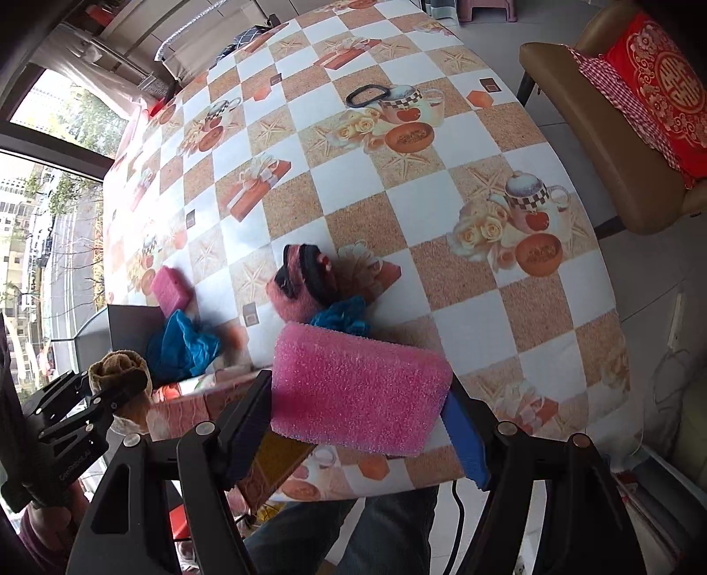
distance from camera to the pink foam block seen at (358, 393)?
10 cm
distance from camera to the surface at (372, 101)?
25 cm
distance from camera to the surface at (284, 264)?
22 cm
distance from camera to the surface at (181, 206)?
33 cm
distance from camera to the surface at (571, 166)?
64 cm
